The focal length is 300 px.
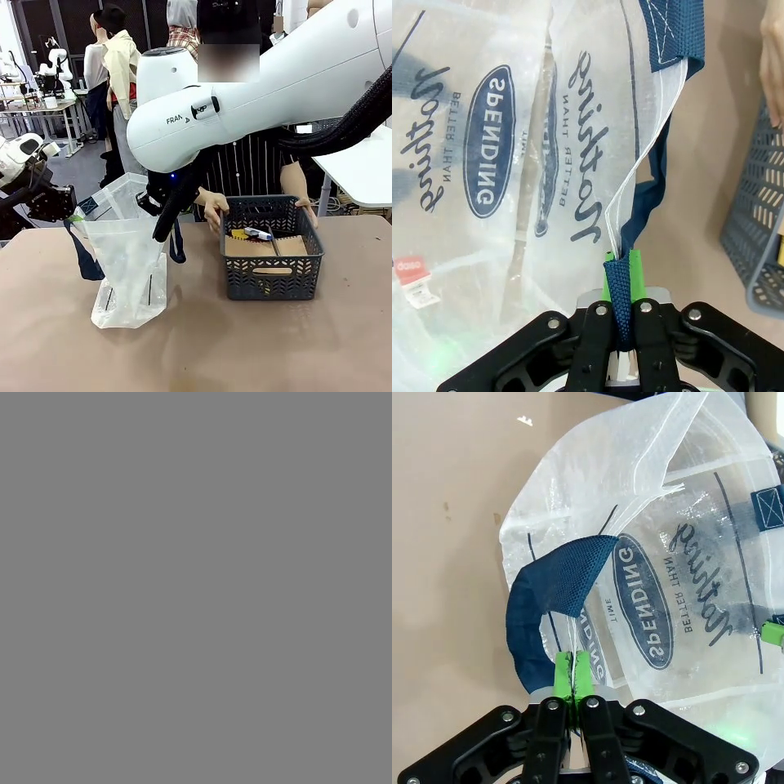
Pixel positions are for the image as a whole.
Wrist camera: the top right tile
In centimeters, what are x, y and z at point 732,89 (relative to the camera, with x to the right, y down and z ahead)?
(16.9, -12.3, 30.6)

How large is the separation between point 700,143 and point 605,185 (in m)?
0.214

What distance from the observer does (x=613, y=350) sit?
0.298 ft

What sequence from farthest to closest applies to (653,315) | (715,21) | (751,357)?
(715,21), (653,315), (751,357)

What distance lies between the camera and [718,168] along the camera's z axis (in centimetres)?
31.8

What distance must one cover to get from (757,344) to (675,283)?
0.275 metres

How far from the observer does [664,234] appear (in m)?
0.333

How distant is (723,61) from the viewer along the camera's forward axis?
303 millimetres

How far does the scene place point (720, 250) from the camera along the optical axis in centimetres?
32.6

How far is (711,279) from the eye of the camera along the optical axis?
331mm

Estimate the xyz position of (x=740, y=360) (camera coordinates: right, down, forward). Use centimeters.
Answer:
(4.6, 4.8, 7.1)

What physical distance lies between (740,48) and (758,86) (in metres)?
0.050

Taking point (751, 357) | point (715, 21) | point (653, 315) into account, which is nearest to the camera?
point (751, 357)

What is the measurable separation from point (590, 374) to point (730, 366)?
0.045m

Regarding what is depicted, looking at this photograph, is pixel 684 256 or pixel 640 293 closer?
pixel 640 293

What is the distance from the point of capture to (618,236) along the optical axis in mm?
130

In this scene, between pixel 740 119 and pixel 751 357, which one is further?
pixel 740 119

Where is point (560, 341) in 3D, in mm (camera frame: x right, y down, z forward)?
(-9, 47, 90)

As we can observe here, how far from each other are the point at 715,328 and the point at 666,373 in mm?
26

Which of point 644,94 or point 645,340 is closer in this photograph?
point 645,340

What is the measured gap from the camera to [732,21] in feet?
0.968

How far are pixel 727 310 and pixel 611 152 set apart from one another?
0.301 metres
